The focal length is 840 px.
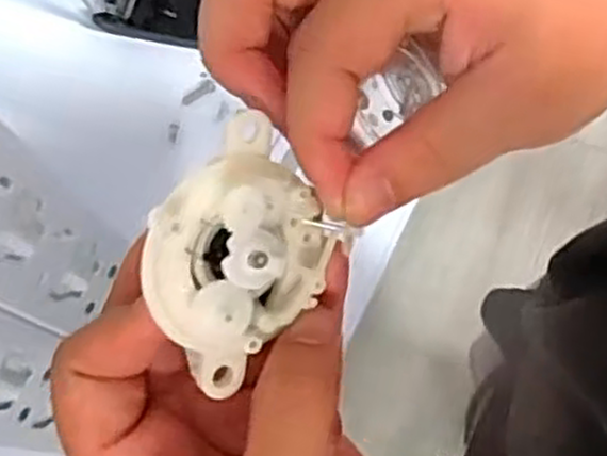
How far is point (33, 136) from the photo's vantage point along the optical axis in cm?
58.0

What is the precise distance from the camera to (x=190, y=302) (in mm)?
218

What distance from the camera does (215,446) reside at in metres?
0.253

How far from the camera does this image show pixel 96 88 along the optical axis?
1.930 feet

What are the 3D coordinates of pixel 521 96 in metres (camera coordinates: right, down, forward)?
(0.057, -0.034, 0.214)

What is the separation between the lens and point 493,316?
59.2 cm

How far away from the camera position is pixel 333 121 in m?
0.209

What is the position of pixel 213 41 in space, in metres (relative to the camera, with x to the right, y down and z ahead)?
(-0.023, -0.049, 0.217)

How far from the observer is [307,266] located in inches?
9.05

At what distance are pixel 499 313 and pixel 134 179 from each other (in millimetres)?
268

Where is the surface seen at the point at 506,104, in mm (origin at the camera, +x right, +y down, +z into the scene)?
(53, -32, 214)

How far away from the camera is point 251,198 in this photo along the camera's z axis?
0.210 metres

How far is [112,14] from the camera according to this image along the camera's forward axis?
57.1 cm

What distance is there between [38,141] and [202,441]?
0.381 meters

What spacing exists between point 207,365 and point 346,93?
0.080 meters
